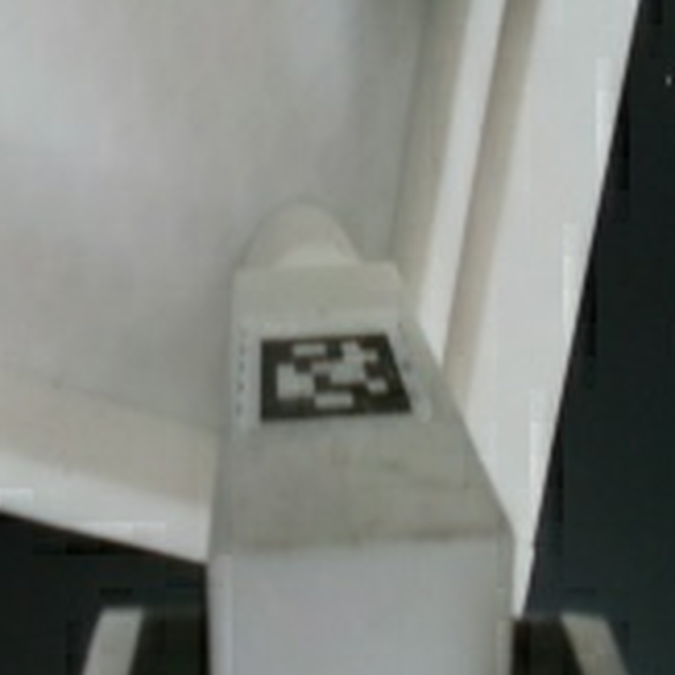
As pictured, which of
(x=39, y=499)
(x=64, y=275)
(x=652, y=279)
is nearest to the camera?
(x=39, y=499)

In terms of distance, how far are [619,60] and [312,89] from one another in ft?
0.212

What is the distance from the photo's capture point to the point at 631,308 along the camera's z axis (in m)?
0.176

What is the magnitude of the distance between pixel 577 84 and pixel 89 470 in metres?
0.107

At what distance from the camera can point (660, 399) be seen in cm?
18.2

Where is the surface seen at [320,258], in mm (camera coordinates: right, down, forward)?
(-4, -9, 139)

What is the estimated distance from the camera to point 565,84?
13.2 centimetres

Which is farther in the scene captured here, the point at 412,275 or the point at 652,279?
the point at 652,279

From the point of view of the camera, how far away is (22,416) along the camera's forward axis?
0.448 feet

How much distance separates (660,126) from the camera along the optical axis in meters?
0.170

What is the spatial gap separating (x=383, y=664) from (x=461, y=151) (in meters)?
0.080

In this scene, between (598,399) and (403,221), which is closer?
(403,221)

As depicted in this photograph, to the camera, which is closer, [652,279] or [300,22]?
[300,22]

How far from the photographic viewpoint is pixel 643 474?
0.185 m

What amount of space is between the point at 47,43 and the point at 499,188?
3.90 inches

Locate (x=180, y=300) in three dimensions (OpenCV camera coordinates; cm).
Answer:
(-3.8, -0.5, 15.5)

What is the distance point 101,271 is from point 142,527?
39 millimetres

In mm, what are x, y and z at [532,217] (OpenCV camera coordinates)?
(40, -14, 136)

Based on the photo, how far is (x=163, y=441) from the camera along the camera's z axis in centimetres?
14.9

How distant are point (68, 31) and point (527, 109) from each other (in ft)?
0.323

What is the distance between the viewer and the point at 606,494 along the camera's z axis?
0.604ft

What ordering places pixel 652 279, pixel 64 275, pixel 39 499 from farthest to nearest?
pixel 652 279 > pixel 64 275 > pixel 39 499

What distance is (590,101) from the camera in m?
0.133
